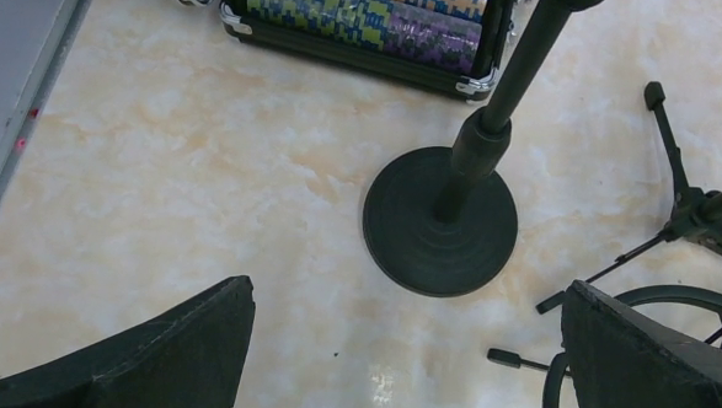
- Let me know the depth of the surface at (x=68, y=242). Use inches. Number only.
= 14.7
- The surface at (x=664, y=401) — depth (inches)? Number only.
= 3.3
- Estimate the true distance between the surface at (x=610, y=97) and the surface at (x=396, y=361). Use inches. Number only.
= 10.7
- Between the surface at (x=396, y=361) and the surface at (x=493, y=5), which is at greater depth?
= surface at (x=493, y=5)
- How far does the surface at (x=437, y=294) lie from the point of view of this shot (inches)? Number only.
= 14.0
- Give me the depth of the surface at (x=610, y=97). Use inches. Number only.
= 16.5
